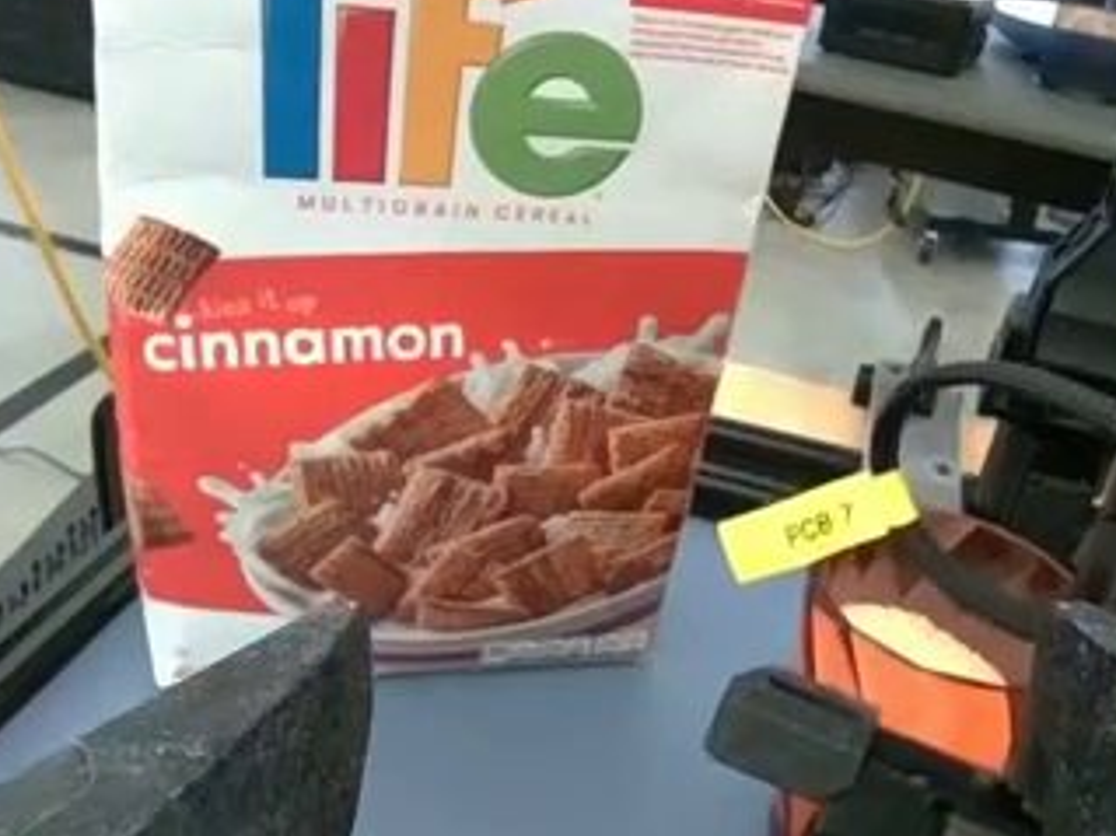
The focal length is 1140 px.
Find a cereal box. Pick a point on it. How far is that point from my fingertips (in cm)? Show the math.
Where the fingertips would meet: at (716, 670), depth ≈ 11.0 cm
Cereal box: at (449, 29), depth ≈ 30.2 cm
Ahead = object depth - fingertip depth = 30.2 - 11.0 = 19.2 cm
Right of the fingertips ≈ -5.3 cm
Down from the fingertips ≈ -13.8 cm
Straight-line distance = √(ahead² + right² + down²) = √(19.2² + (-5.3)² + (-13.8)²) = 24.2 cm
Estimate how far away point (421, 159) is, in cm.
32.4
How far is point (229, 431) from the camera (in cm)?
35.8
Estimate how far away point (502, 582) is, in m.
0.417
